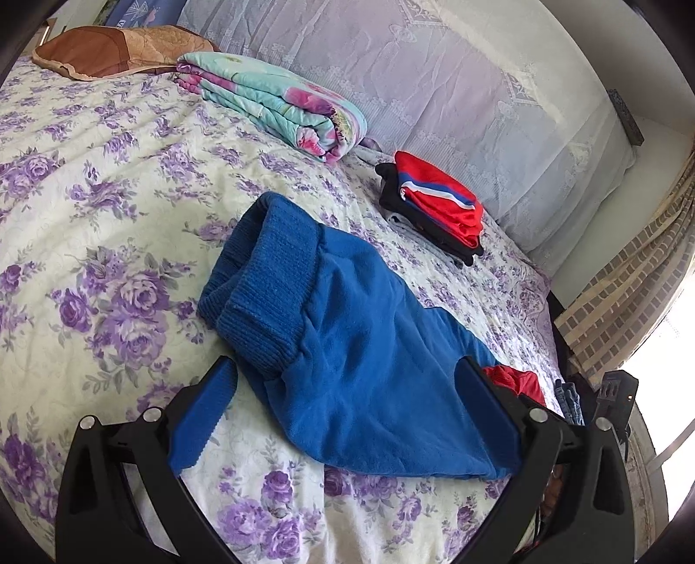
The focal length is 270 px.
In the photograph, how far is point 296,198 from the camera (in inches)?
11.09

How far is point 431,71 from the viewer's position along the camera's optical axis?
0.636 meters

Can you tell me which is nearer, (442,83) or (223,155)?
(223,155)

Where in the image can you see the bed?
[109,217]

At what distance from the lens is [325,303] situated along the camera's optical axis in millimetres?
129

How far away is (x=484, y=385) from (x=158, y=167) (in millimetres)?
259

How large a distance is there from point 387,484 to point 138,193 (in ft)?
0.815

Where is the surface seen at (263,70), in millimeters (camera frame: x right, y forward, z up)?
(-187, 445, 492)

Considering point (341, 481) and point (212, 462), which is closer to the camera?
point (212, 462)

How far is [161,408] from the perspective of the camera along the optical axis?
0.211 feet

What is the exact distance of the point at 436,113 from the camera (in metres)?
0.724

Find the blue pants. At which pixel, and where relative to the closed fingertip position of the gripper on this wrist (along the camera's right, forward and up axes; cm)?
(361, 347), offset (0.9, 1.5, 0.0)

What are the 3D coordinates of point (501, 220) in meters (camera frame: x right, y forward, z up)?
(0.609, 0.885, 0.249)

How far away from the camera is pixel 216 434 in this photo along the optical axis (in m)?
0.086

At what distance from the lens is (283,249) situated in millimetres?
118

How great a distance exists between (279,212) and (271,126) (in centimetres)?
41.4

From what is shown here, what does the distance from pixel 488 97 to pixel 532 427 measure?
1.022 m

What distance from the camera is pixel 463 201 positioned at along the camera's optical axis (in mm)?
549

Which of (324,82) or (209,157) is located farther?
(324,82)
